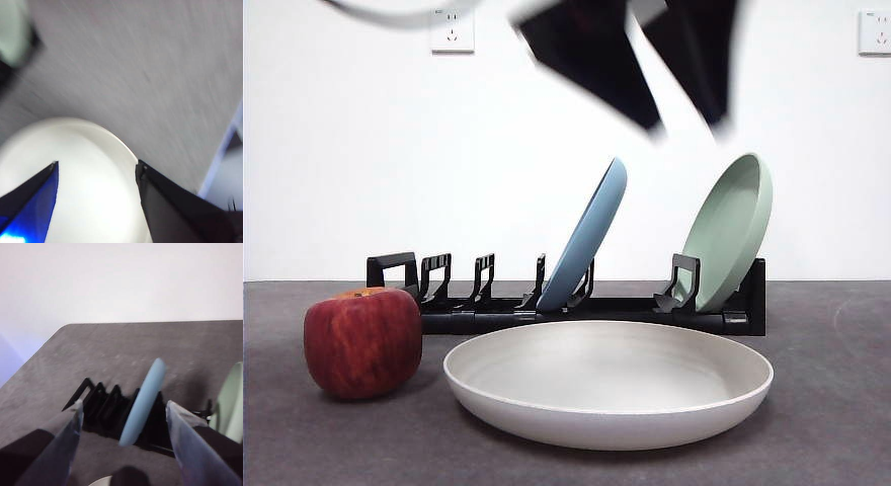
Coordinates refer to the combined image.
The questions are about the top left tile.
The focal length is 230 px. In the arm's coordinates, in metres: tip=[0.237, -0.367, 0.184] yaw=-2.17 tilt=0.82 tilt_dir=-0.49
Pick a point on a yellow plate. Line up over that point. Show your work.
Yellow plate: at (68, 146)
Spot straight below the gripper: (114, 203)
Offset right in the picture: about -0.062 m
Offset up in the picture: about 0.074 m
Picture right, in the arm's axes = (cos(yaw), sin(yaw)) = (cos(-2.17), sin(-2.17)) = (-0.564, -0.826)
Picture up, in the arm's axes = (-sin(yaw), cos(yaw)) = (0.826, -0.564)
Move = offset right * picture right + offset up * picture up = -0.062 * (-0.564, -0.826) + 0.074 * (0.826, -0.564) = (0.096, 0.009) m
New position = tip + move = (0.237, -0.367) + (0.096, 0.009) = (0.333, -0.358) m
Distance to move = sqrt(0.096^2 + 0.009^2) = 0.096 m
Lined up before moving (within 0.02 m)? 0.096 >= 0.02, so no
